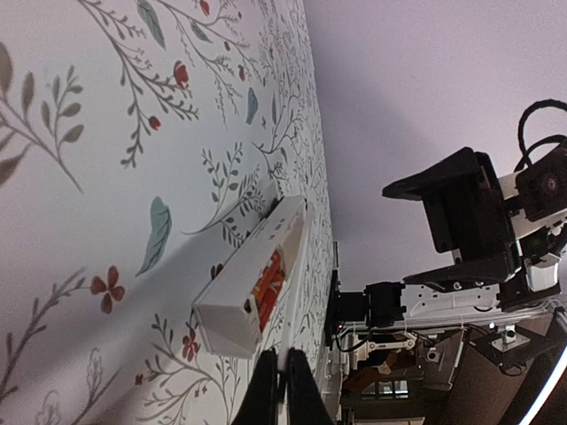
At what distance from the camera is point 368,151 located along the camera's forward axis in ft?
2.228

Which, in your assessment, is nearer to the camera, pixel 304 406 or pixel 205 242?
pixel 304 406

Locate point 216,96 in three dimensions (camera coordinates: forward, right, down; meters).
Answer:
(0.145, -0.033, -0.057)

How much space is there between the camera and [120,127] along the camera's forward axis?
8.0cm

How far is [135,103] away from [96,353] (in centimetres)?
7.6

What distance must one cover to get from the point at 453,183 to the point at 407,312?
0.383 meters

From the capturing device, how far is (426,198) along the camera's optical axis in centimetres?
24.1

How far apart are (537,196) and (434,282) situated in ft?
0.317

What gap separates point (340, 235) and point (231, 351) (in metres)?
0.680

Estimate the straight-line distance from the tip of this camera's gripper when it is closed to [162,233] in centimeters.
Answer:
6.1

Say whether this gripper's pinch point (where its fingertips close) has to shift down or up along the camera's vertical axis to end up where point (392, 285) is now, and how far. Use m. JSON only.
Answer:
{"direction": "down", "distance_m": 0.100}

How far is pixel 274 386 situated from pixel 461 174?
0.195 metres

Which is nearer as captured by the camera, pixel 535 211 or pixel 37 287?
pixel 37 287

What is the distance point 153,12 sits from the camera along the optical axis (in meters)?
0.091

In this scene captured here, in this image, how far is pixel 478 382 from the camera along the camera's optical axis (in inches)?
116.74

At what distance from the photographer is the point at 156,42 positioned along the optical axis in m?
0.095

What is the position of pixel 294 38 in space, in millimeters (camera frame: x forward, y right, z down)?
(387, 20, -243)

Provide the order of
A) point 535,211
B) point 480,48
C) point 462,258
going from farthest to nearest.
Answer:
point 480,48, point 462,258, point 535,211

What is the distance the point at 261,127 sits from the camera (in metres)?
0.218

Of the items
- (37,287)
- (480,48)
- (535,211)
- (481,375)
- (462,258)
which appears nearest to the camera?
(37,287)

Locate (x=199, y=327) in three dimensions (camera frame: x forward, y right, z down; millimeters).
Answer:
(117, -34, 50)

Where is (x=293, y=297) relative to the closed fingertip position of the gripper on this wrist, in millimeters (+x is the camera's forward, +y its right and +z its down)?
(184, 12, 32)

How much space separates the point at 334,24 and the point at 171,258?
2.203 feet

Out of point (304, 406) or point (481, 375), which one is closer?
point (304, 406)

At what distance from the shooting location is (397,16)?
1.829 feet

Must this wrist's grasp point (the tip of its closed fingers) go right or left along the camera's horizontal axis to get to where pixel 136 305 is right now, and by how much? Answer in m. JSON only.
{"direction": "left", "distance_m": 0.045}

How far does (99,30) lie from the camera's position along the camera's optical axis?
0.068 meters
